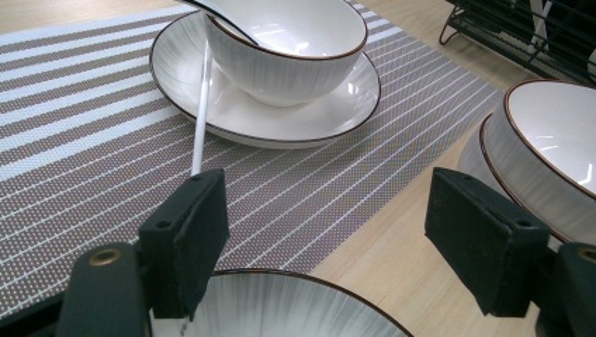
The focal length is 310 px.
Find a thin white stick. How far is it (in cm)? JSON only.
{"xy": [204, 98], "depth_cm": 19.3}
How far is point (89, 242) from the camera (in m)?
0.163
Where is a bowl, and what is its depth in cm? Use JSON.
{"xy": [309, 32], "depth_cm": 25.4}
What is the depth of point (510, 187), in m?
0.156
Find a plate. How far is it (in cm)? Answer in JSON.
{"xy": [257, 124], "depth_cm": 23.2}
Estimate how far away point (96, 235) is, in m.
0.165
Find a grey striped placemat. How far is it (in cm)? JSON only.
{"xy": [96, 136], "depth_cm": 20.5}
